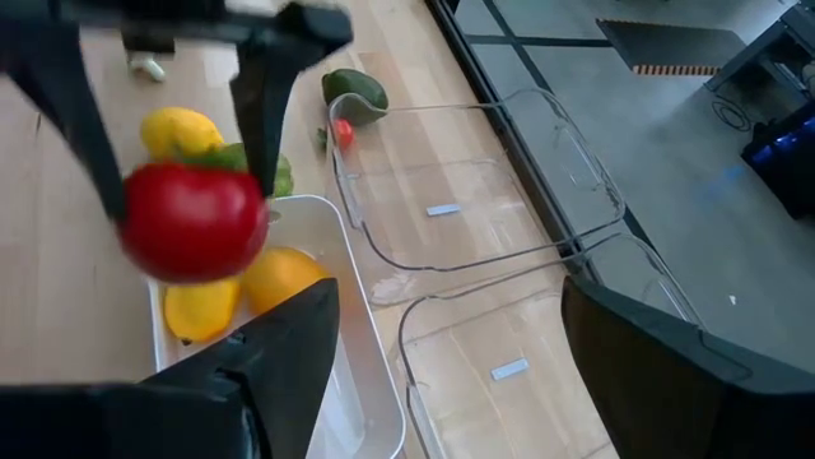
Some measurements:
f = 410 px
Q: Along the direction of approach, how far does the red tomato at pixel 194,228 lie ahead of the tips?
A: About 2.7 inches.
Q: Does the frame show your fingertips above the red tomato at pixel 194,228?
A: No.
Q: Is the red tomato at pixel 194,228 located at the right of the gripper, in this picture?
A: No.
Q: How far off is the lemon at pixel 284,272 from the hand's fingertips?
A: About 8.9 inches.
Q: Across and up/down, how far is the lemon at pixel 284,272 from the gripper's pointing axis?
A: 4.0 inches left, 3.2 inches down.
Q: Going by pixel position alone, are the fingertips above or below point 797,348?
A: Above.
